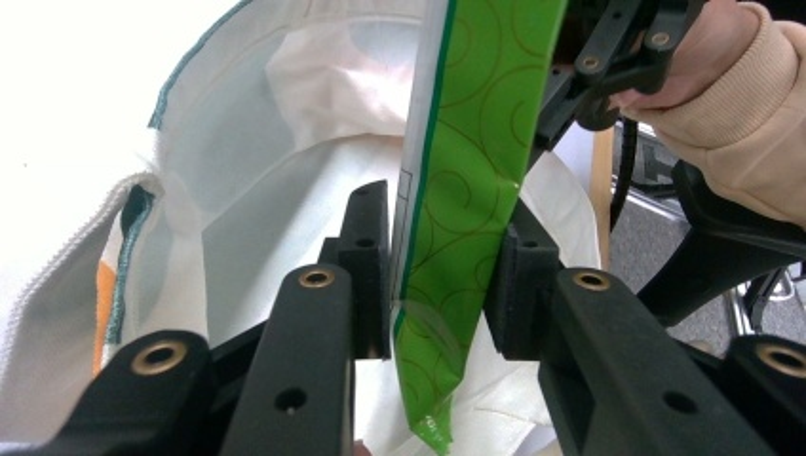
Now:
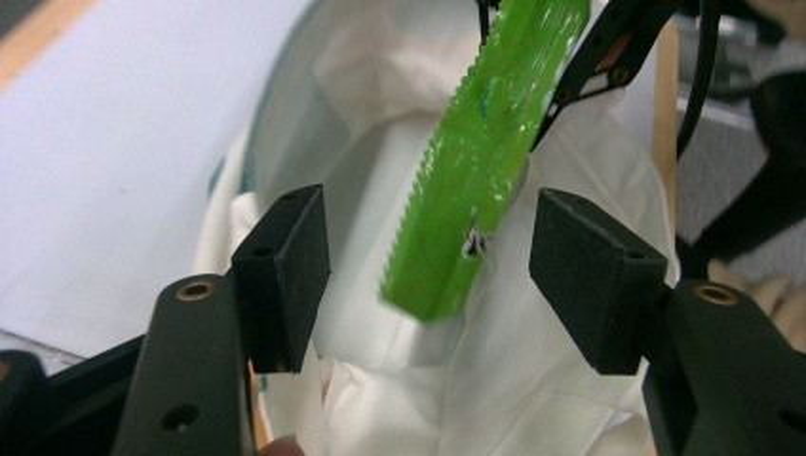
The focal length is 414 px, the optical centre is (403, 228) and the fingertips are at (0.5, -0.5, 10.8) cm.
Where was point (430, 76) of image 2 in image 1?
[385, 100]
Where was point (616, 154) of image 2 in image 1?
[554, 183]
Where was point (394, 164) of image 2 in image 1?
[338, 181]
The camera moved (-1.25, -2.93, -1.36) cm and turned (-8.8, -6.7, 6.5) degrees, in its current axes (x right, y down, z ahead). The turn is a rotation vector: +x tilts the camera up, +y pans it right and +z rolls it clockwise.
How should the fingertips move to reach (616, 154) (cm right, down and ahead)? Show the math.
Match in image 1: (554, 183)
Lens distortion: small
Corrected for the turn = (554, 183) rotated by (8.8, 6.7, -6.5) degrees = (607, 91)
Shift in y = 91 - 154 = -63 px
Pixels from centre = 91 - 228 = -137 px
Depth = (focal length * move down - pixels from centre * move ahead) / shift = (414 * (-2.93) - (-137) * (-1.36)) / (-63) = (-1213.02 - 186.32) / (-63) = -1399.34 / (-63) = 22.2 cm
Right of the camera ~ 11.6 cm
Down from the camera ~ -4.0 cm
From the fingertips = (right, down, depth) - fingertips = (11.6, -4.0, 22.2) - (0.5, -0.5, 10.8) = (11.1, -3.5, 11.4) cm
Between the fingers? no
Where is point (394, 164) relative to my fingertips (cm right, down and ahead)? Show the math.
Match in image 1: (338, 181)
Lens distortion: small
Corrected for the turn = (338, 181) rotated by (8.8, 6.7, -6.5) degrees = (377, 121)
Shift in y = 121 - 164 = -43 px
Pixels from centre = 121 - 228 = -107 px
Depth = (focal length * move down - pixels from centre * move ahead) / shift = (414 * (-2.93) - (-107) * (-1.36)) / (-43) = (-1213.02 - 145.52) / (-43) = -1358.54 / (-43) = 31.6 cm
Right of the camera = (x - centre x) * depth / focal length = (394 - 403) * 31.6 / 414 = -0.7 cm
Down from the camera = (y - centre y) * depth / focal length = (164 - 228) * 31.6 / 414 = -4.9 cm
From the fingertips = (right, down, depth) - fingertips = (-0.7, -4.9, 31.6) - (0.5, -0.5, 10.8) = (-1.2, -4.4, 20.8) cm
Between the fingers? no
